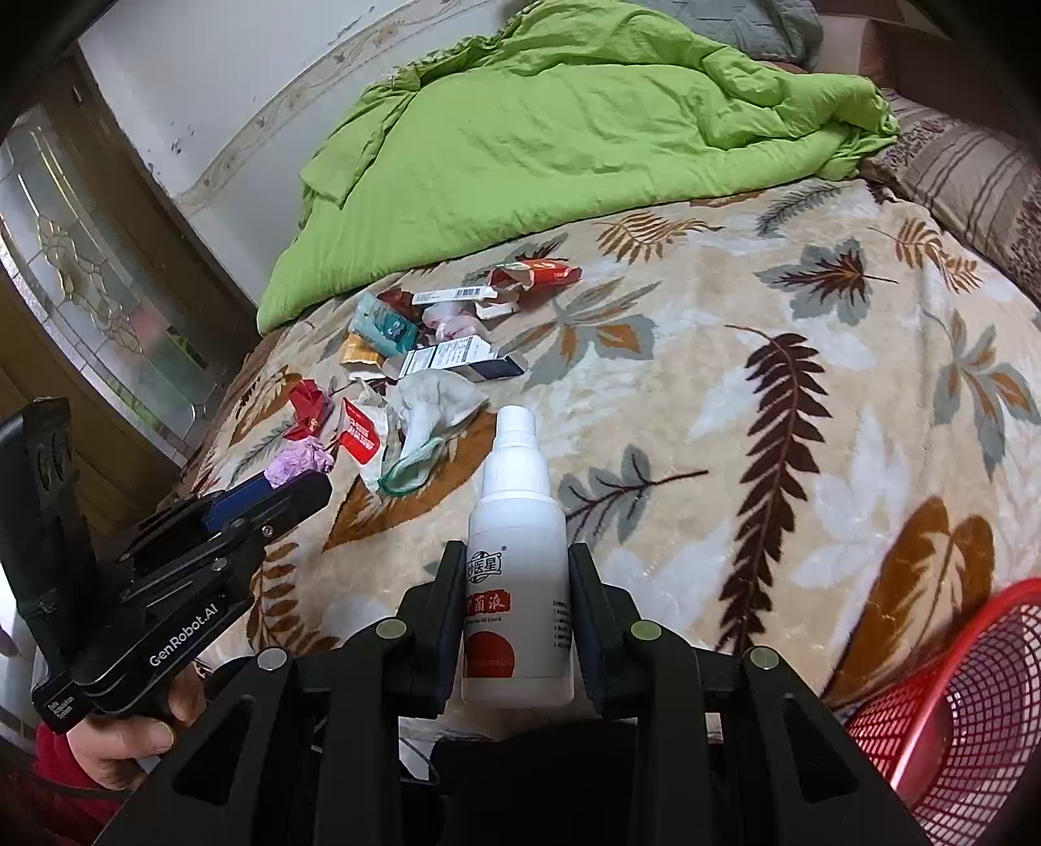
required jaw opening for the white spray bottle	3 cm
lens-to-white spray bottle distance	12 cm
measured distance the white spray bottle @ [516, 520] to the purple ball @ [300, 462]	12 cm
